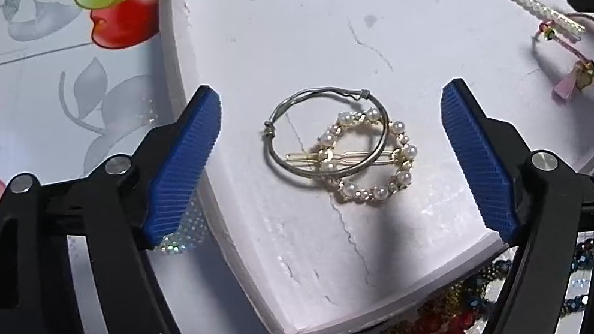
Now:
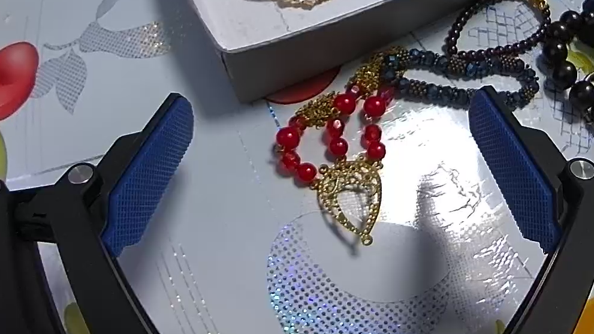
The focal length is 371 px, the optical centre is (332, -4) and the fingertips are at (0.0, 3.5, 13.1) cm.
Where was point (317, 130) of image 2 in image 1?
out of view
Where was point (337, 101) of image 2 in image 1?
out of view
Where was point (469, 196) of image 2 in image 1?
out of view
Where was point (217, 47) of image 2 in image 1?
[271, 326]
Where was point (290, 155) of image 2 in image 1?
out of view
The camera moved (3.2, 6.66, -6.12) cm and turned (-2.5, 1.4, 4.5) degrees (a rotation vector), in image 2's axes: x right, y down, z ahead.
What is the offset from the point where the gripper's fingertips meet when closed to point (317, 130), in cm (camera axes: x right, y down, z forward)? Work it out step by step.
Match in image 1: out of view, so can't triangulate
Depth by eye ≈ 14.5 cm
Right of the camera ≈ -0.6 cm
Down from the camera ≈ 5.5 cm
Offset = (right, down, depth) − fingertips = (-0.6, 5.5, 14.5) − (0.0, 3.5, 13.1) = (-0.6, 2.0, 1.4) cm
Between the fingers? no
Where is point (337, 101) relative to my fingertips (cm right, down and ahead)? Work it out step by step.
Match in image 1: out of view, so can't triangulate
Depth by eye ≈ 14.8 cm
Right of the camera = (x − centre x) × depth ÷ focal length = (337 − 332) × 14.8 ÷ 371 = 0.2 cm
Down from the camera = (y − centre y) × depth ÷ focal length = (101 − (-4)) × 14.8 ÷ 371 = 4.2 cm
Offset = (right, down, depth) − fingertips = (0.2, 4.2, 14.8) − (0.0, 3.5, 13.1) = (0.2, 0.7, 1.7) cm
Between the fingers? maybe
